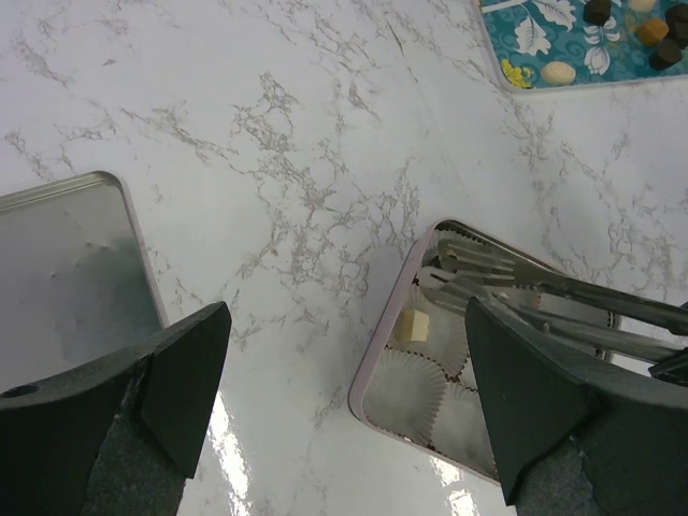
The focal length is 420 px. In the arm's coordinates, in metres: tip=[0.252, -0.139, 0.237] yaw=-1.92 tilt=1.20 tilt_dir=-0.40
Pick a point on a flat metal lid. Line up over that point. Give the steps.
Flat metal lid: at (65, 270)
Spot straight below the gripper: (314, 361)
Offset right in the picture: about -0.213 m
Offset up in the picture: about 0.073 m
Picture right, in the arm's axes = (cos(yaw), sin(yaw)) = (cos(-1.92), sin(-1.92)) = (-0.342, -0.940)
Picture up, in the arm's axes = (-sin(yaw), cos(yaw)) = (0.940, -0.342)
Move = offset right * picture right + offset up * picture up = -0.213 * (-0.342, -0.940) + 0.073 * (0.940, -0.342) = (0.141, 0.175) m
Target = tip + move = (0.252, -0.139) + (0.141, 0.175) = (0.393, 0.036) m
Distance to move = sqrt(0.141^2 + 0.175^2) = 0.225 m
Lined up to begin with (within 0.02 m)? 0.225 >= 0.02, so no
